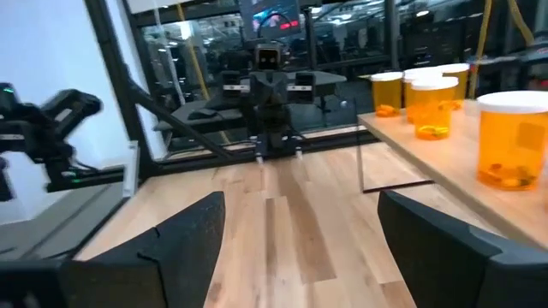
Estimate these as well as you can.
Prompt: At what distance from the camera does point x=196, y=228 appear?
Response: ~7.7 cm.

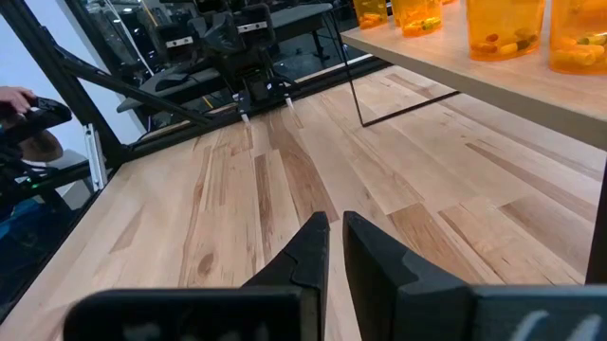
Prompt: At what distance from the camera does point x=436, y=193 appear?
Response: ~31.7 cm.

